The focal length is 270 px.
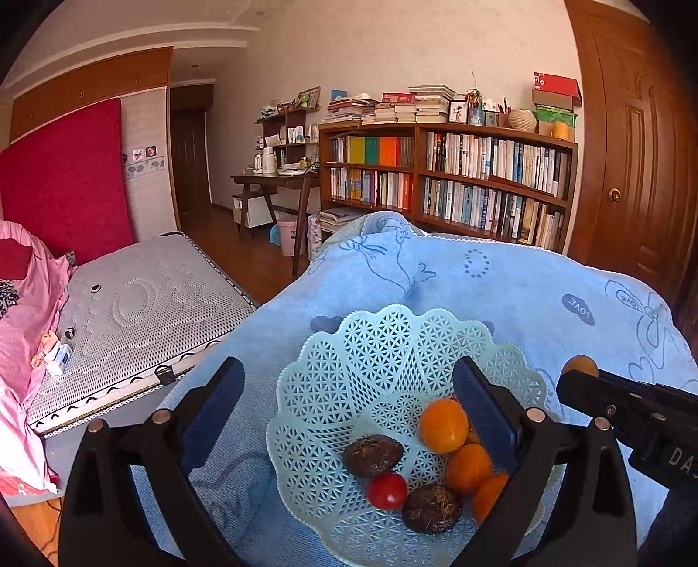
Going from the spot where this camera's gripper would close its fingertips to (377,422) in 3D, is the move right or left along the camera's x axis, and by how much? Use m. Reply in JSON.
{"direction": "right", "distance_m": 0.026}

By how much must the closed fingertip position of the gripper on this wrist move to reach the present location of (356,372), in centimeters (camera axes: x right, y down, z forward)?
(0.9, 3.7, 8.6)

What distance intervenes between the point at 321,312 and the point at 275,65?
3.181m

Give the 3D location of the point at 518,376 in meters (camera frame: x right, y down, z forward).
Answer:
(0.150, 0.079, 0.191)

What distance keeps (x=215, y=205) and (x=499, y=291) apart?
5.149m

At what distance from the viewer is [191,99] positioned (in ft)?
10.889

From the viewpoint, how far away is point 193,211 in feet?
14.024

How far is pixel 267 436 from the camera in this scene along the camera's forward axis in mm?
128

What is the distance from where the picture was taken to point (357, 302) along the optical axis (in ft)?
0.910

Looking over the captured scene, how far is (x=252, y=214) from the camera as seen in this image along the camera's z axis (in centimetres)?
280.5

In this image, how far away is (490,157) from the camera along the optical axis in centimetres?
104.6

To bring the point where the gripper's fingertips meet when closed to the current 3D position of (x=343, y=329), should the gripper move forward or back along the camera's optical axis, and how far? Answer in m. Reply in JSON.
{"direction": "forward", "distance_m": 0.082}

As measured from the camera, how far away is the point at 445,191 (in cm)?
129.9

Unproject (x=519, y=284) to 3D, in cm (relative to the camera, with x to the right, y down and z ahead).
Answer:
(28.9, -0.2, 38.1)

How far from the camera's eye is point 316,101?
1919mm

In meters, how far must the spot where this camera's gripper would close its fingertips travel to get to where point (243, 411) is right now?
0.089

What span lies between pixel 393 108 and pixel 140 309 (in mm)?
1626

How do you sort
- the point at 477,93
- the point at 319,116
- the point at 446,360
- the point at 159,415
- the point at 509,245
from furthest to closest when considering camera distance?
the point at 319,116 → the point at 477,93 → the point at 509,245 → the point at 446,360 → the point at 159,415

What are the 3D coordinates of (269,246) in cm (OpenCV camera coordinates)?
(-76.1, -39.6, 258.6)

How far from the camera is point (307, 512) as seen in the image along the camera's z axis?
105 mm

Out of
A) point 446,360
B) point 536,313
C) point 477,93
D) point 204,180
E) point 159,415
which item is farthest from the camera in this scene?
point 204,180

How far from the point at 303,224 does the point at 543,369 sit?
194.6 cm

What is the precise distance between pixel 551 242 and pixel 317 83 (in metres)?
2.147

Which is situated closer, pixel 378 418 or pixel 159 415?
pixel 159 415

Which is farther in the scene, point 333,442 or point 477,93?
point 477,93

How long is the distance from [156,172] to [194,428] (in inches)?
141.68

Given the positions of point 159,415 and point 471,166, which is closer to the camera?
point 159,415
